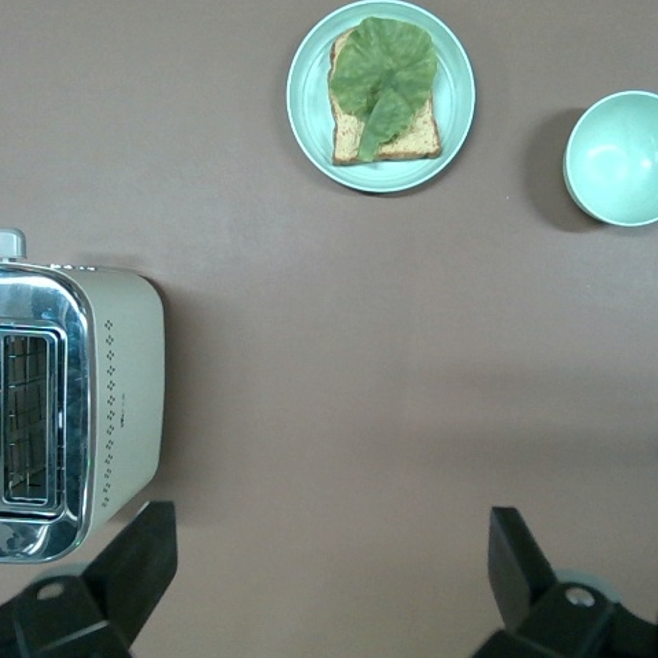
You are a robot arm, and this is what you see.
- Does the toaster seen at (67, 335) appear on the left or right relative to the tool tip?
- To center on the toaster, the arm must translate left.
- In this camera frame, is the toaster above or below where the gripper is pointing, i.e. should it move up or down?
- Seen from the hand camera, aiming at the toaster calls for a shift up.
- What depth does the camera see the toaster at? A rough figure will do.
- The toaster sits 43 centimetres from the camera.
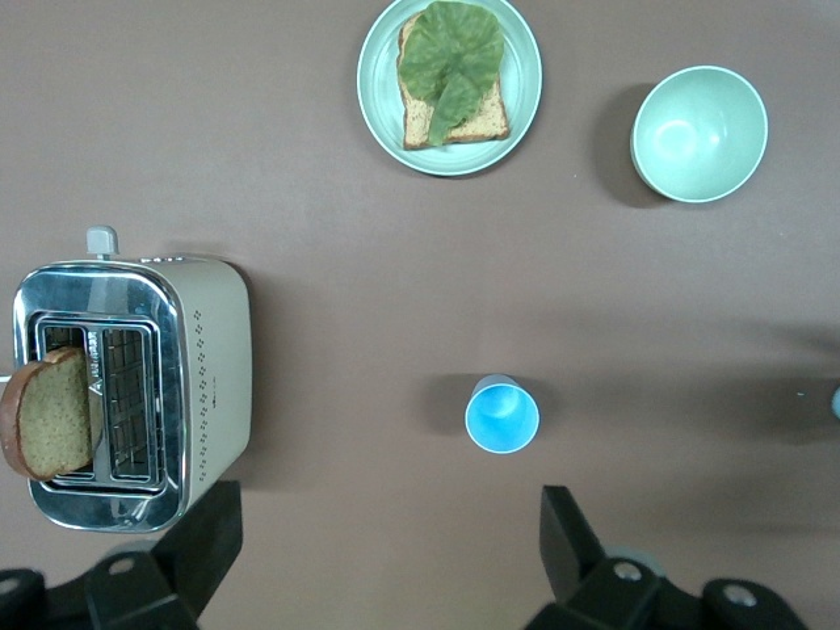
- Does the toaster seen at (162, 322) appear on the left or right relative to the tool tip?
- To center on the toaster, the arm must translate left.
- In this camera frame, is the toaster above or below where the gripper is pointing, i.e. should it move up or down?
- Seen from the hand camera, aiming at the toaster calls for a shift up.
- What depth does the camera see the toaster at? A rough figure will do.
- The toaster sits 44 centimetres from the camera.
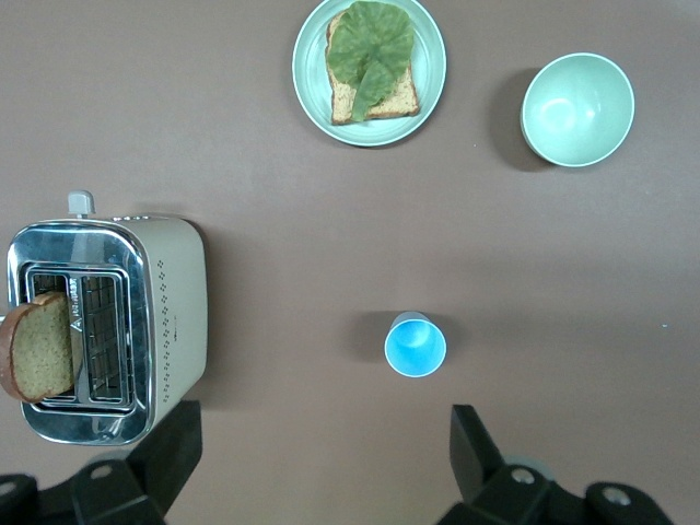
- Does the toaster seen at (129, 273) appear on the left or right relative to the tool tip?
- To center on the toaster, the arm must translate left.
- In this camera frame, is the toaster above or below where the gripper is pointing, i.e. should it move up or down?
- Seen from the hand camera, aiming at the toaster calls for a shift up.
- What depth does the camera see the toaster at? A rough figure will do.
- The toaster sits 44 centimetres from the camera.
